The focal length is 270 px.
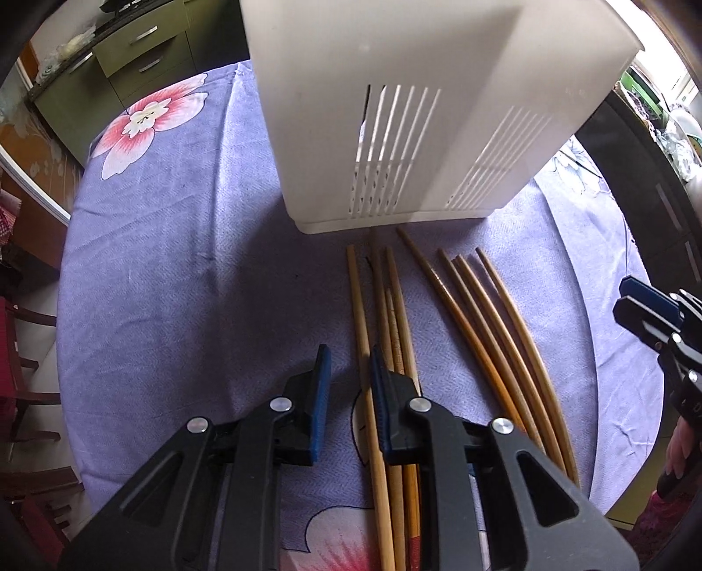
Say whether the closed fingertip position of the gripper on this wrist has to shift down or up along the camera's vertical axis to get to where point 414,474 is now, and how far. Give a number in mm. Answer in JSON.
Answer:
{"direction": "down", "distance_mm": 64}

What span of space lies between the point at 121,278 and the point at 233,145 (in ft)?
0.418

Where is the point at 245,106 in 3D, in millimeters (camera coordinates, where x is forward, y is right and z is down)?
(187, -91, -160)

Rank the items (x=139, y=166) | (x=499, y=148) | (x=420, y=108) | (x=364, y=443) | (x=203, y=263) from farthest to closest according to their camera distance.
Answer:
1. (x=139, y=166)
2. (x=203, y=263)
3. (x=364, y=443)
4. (x=499, y=148)
5. (x=420, y=108)

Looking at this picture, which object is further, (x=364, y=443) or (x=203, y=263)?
(x=203, y=263)

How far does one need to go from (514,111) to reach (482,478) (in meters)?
0.121

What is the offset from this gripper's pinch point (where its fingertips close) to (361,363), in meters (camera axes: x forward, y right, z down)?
(0.003, 0.007, 0.004)

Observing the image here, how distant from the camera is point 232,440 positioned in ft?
0.214

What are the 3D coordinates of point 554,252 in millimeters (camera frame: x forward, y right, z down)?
(165, 160, -27)

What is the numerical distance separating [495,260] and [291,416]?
151 mm

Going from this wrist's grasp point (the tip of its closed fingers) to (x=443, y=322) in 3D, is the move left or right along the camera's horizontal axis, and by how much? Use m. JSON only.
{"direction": "right", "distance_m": 0.053}

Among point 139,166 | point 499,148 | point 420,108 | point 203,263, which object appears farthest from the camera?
point 139,166

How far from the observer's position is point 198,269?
0.142 meters

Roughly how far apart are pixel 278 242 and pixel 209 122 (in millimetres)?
147

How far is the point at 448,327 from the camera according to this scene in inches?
5.61

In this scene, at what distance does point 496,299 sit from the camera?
0.491ft

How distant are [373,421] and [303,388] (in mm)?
53

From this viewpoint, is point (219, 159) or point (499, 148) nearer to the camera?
point (499, 148)

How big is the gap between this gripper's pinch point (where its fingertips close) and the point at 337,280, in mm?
42

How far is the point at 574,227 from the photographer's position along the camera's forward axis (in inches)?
6.93

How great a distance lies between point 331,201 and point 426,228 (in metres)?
0.068

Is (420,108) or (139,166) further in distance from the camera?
(139,166)

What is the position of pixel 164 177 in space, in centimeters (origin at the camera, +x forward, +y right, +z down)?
(16.1, -14.3, -8.5)

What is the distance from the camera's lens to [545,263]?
161 millimetres

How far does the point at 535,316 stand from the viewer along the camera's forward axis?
148 mm

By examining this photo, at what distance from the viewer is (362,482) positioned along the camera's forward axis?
115mm

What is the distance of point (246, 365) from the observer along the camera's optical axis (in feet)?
0.424
